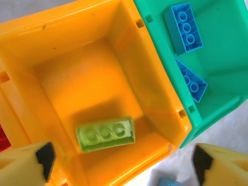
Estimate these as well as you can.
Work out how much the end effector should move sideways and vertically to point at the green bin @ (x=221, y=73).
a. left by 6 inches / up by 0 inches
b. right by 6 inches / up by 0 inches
b.
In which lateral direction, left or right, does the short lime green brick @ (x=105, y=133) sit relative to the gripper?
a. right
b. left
b.
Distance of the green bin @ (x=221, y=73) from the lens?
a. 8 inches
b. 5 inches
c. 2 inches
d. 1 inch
a.
